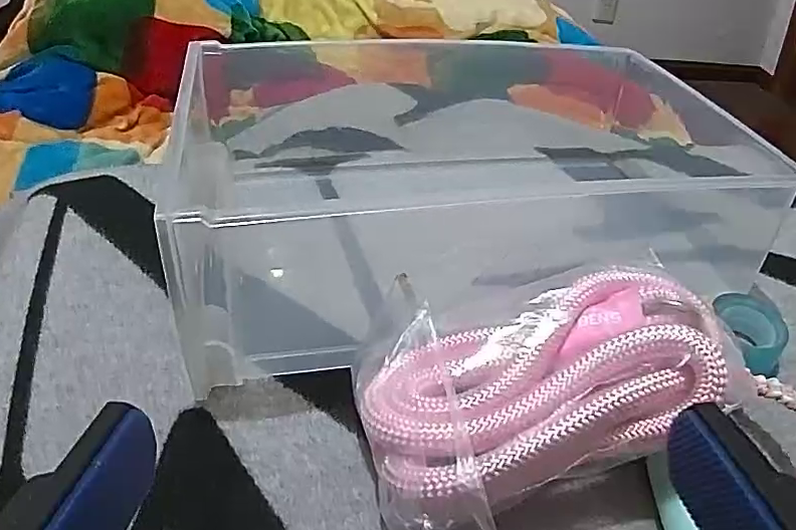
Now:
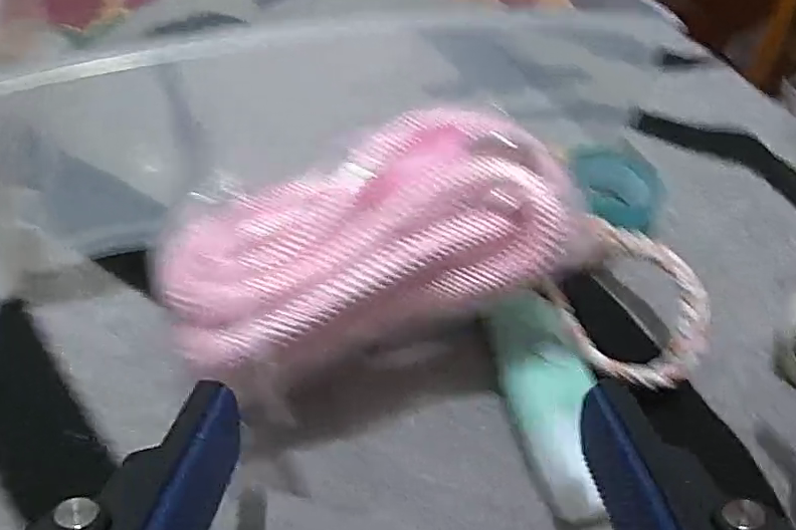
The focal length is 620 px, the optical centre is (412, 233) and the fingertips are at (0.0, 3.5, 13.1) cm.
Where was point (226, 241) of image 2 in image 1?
[435, 385]
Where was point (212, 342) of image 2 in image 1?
[425, 475]
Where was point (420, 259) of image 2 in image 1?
[609, 410]
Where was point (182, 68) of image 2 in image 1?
[380, 216]
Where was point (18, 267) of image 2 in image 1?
[206, 381]
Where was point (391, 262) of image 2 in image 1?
[586, 412]
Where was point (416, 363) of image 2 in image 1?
[583, 491]
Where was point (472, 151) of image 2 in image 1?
[648, 311]
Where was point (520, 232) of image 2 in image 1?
[688, 385]
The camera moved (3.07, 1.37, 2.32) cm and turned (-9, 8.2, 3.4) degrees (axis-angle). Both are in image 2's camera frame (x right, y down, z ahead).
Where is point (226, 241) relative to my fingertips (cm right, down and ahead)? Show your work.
Same point in image 1: (435, 385)
Lens distortion: small
Without the rotation = (435, 385) rotated by (9, -8.2, -3.4) degrees = (352, 286)
Shift in x = 352 − 226 = 126 px
Pixels from centre = 352 − 412 = -60 px
Depth = (focal length × move right − pixels from centre × move ahead) / shift = (620 × 3.07 − (-60) × 2.32) / 126 = (1903.4 − (-139.2)) / 126 = 2042.6 / 126 = 16.2 cm
Right of the camera = (x − centre x) × depth / focal length = (226 − 412) × 16.2 / 620 = -4.9 cm
Down from the camera = (y − centre y) × depth / focal length = (241 − 233) × 16.2 / 620 = 0.2 cm
Offset = (right, down, depth) − fingertips = (-4.9, 0.2, 16.2) − (0.0, 3.5, 13.1) = (-4.9, -3.3, 3.1) cm
Between the fingers? no
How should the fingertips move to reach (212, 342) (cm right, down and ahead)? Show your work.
Same point in image 1: (425, 475)
Lens distortion: too large to triangulate
Depth by eye ≈ 13.6 cm
Right of the camera ≈ -4.6 cm
Down from the camera ≈ 2.5 cm
Offset = (right, down, depth) − fingertips = (-4.6, 2.5, 13.6) − (0.0, 3.5, 13.1) = (-4.6, -1.0, 0.5) cm
Between the fingers? maybe
